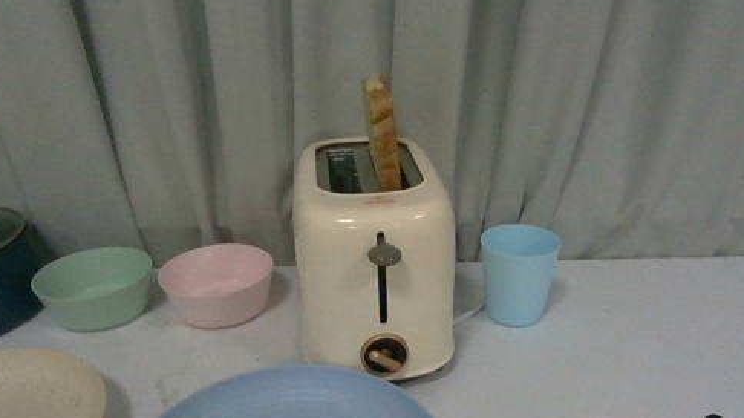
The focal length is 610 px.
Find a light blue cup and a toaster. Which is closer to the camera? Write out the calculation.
Light blue cup: pixel (510, 297), depth: about 58.9 cm
Toaster: pixel (374, 251), depth: about 44.8 cm
Comparison: 44.8 < 58.9
Closer to the camera: toaster
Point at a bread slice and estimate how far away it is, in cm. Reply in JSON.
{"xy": [377, 98], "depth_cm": 49.9}
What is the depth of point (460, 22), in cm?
55.0
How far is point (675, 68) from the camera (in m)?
0.590
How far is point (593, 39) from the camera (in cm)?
56.0
